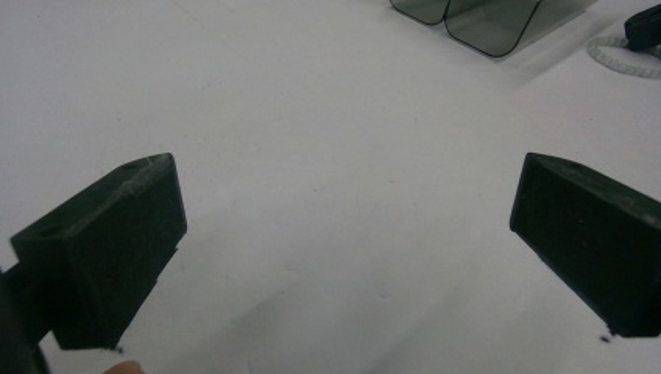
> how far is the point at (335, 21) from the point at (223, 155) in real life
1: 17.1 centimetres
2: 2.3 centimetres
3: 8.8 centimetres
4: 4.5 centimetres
1
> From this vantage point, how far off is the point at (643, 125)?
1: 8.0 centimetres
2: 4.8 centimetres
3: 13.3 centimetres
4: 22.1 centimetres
4
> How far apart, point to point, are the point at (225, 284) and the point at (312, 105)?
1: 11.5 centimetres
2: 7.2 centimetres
1
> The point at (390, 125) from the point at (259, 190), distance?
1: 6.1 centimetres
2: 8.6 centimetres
2
